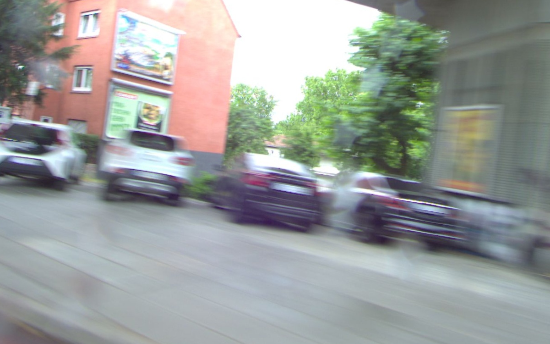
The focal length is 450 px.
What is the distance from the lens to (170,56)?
2456 centimetres

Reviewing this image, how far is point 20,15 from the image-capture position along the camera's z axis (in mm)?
16495

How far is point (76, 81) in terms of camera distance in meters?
24.2

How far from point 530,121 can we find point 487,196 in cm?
168

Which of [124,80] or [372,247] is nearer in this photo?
[372,247]

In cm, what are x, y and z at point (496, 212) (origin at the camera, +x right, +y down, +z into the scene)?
(449, 77, 935)

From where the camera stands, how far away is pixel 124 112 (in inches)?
894

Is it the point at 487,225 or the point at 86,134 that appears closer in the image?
the point at 487,225

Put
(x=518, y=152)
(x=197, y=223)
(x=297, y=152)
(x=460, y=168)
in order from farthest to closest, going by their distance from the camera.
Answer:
(x=297, y=152) > (x=460, y=168) > (x=518, y=152) > (x=197, y=223)

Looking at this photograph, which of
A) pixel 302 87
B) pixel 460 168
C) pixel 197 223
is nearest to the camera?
pixel 197 223

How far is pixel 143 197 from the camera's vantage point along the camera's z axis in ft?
37.5

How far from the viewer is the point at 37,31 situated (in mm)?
17896

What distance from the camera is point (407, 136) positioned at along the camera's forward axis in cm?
2122

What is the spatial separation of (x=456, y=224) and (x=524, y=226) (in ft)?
4.15

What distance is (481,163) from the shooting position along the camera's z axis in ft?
31.9

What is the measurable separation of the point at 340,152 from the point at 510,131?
13.9 m

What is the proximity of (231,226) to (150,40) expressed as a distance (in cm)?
1769

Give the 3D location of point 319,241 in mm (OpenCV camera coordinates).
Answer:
(834, 1257, 8550)

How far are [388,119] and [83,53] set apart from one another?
16.0 meters

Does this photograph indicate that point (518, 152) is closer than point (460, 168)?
Yes

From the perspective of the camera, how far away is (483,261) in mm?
9281

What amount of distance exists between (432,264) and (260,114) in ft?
88.3

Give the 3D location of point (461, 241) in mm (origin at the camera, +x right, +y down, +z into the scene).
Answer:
(3620, 1287, 8971)
